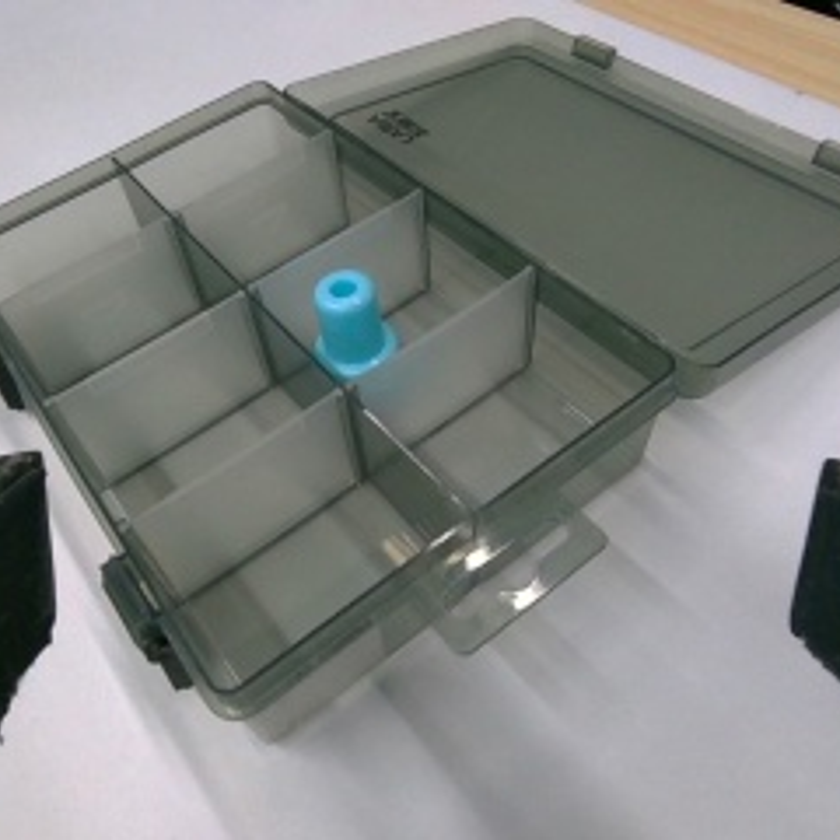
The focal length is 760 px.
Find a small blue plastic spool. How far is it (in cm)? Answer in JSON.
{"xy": [355, 344], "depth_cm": 21.9}
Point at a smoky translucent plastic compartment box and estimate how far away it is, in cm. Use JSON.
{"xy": [600, 232], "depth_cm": 26.6}
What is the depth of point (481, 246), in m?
0.224
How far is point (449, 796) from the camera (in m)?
0.168
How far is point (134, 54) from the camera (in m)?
0.402
